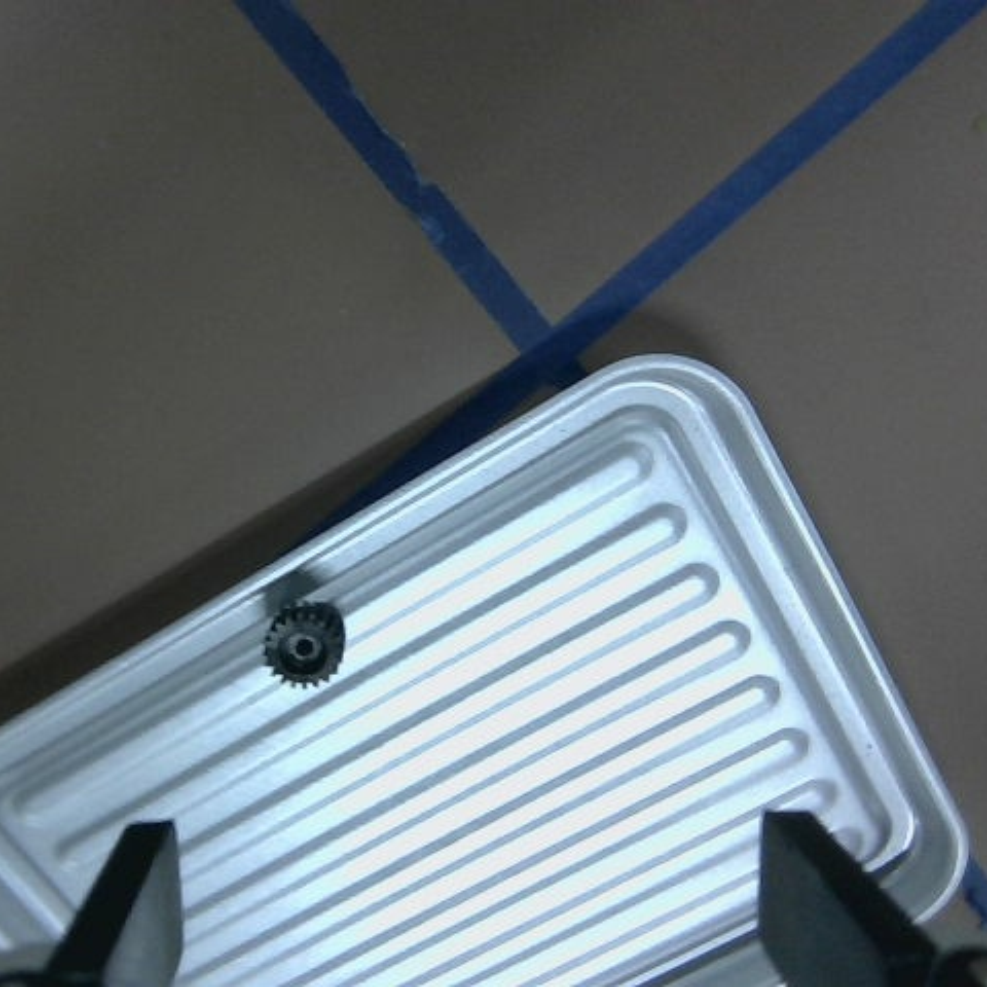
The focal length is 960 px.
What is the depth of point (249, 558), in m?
0.257
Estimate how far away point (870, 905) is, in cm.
11.6
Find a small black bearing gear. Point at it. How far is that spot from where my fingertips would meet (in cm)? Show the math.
Where the fingertips would meet: pixel (463, 837), depth ≈ 16.0 cm
Small black bearing gear: pixel (303, 642), depth ≈ 25.2 cm
Forward = object depth - fingertip depth = 25.2 - 16.0 = 9.2 cm
Right of the fingertips ≈ -3.5 cm
Down from the fingertips ≈ -1.8 cm
Distance = √(forward² + right² + down²) = √(9.2² + (-3.5)² + (-1.8)²) = 10.0 cm
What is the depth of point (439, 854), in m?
0.283
